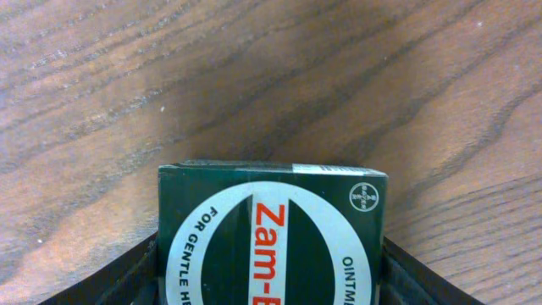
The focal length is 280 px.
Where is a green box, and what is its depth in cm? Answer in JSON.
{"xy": [269, 228], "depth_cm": 7.4}
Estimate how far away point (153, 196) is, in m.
0.10
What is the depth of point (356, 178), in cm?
7.3
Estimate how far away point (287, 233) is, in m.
0.07
